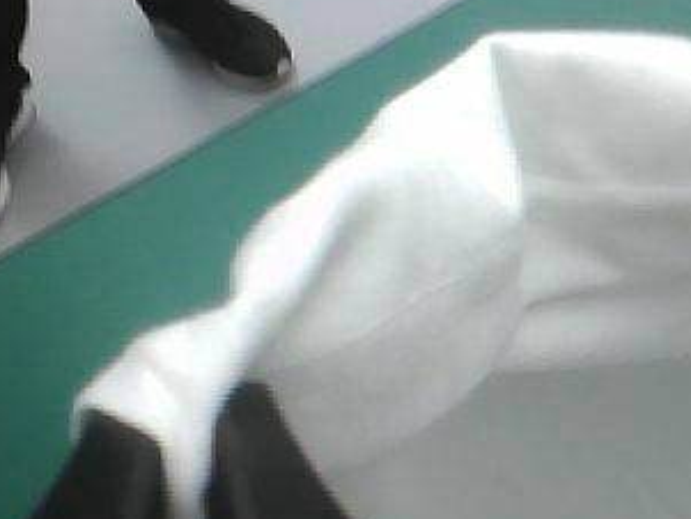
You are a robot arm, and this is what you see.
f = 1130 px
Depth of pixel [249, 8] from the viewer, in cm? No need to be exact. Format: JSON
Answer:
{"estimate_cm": 167}
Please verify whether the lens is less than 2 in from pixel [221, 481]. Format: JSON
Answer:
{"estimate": false}
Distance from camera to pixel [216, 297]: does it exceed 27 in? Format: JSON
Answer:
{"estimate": false}
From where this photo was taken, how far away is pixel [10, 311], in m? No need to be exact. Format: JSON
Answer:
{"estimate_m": 0.53}
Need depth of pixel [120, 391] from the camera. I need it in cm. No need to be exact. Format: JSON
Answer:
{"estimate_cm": 11}
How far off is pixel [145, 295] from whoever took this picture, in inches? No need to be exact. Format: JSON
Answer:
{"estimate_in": 21}
